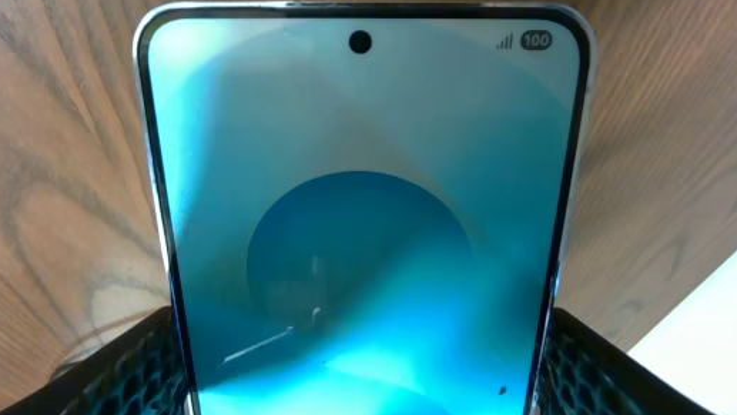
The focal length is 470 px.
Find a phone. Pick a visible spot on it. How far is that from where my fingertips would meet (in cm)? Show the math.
Where the fingertips would meet: at (351, 337), depth ≈ 9.5 cm
Phone: at (367, 127), depth ≈ 7.4 cm
Ahead = object depth − fingertip depth = 7.4 − 9.5 = -2.1 cm
Right of the fingertips ≈ 0.3 cm
Down from the fingertips ≈ -4.1 cm
Total distance = √(ahead² + right² + down²) = √((-2.1)² + 0.3² + (-4.1)²) = 4.6 cm
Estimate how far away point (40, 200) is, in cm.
22.7
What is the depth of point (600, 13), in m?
0.218
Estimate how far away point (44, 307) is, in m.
0.294
